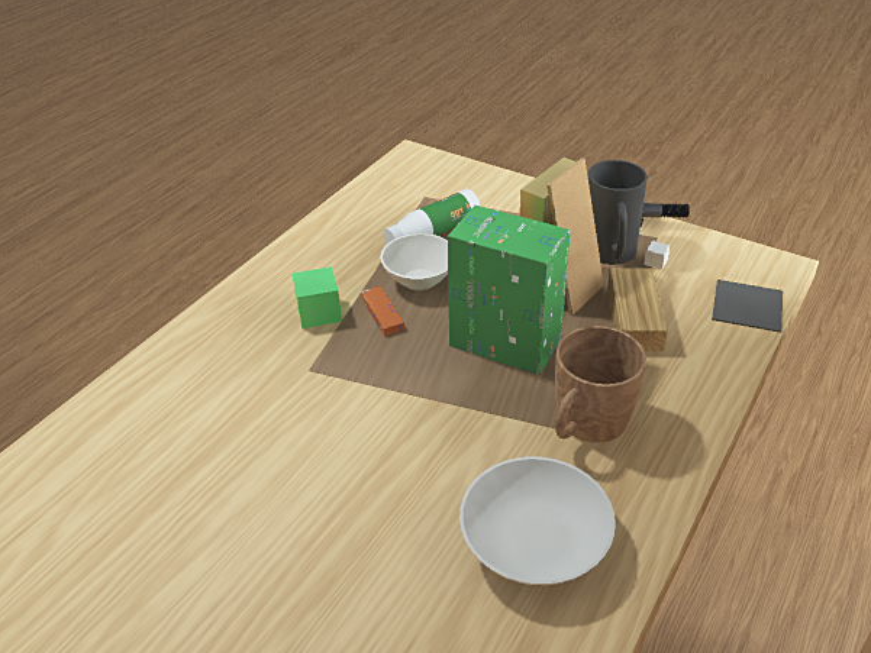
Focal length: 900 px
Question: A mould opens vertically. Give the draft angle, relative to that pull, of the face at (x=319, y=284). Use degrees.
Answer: ~90°

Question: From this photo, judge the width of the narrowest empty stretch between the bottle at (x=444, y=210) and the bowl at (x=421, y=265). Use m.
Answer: ~0.014 meters

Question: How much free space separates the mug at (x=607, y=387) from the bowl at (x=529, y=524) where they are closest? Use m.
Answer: ~0.029 meters

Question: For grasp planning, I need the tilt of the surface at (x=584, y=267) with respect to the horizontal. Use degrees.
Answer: ~75°

